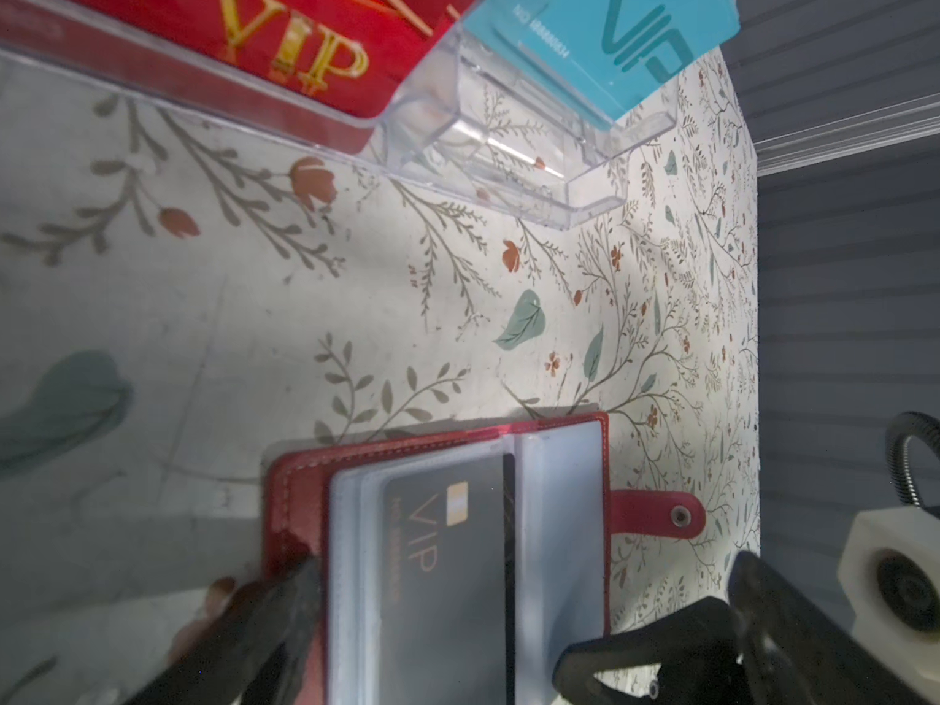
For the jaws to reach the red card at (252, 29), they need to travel 0.047 m to the left, 0.101 m up and 0.029 m forward.
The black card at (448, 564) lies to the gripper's left.
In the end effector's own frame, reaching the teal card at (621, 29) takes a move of 0.033 m to the right, 0.111 m up and 0.094 m forward.
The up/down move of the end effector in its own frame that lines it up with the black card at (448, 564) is 0.022 m down.
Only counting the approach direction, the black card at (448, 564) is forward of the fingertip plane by 0.020 m.
